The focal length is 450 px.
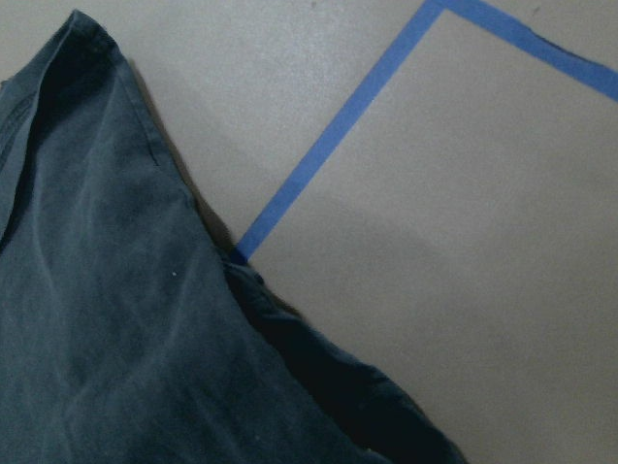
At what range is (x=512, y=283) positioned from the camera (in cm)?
17.3

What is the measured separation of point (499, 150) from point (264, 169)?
10.5 cm

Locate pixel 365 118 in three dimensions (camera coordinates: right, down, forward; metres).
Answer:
(0.025, -0.051, 0.203)

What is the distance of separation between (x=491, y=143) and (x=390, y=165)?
4.1 centimetres

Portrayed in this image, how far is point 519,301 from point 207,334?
123 millimetres

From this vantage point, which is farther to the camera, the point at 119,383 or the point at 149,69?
the point at 149,69

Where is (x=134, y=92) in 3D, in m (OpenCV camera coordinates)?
(-0.093, -0.074, 0.239)

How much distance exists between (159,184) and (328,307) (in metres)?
0.10

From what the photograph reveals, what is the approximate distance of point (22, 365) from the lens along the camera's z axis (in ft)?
0.80

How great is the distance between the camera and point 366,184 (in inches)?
7.80

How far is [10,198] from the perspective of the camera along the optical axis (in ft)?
0.84

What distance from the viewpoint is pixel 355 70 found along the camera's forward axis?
0.21 meters

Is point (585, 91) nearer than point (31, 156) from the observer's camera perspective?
Yes

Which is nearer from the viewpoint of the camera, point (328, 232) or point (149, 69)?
point (328, 232)

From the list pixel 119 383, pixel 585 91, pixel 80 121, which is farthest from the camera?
pixel 80 121

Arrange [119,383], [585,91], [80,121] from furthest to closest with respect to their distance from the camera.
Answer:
[80,121] > [119,383] > [585,91]

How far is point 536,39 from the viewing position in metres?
0.18

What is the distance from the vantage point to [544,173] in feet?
0.57

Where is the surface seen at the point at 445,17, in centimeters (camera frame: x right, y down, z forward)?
(6.0, -9.4, 19.6)

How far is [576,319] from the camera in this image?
0.16 m

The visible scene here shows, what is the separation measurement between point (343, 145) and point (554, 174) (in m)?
0.09

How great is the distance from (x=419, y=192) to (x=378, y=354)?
70 millimetres

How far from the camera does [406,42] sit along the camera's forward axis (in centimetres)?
20.1
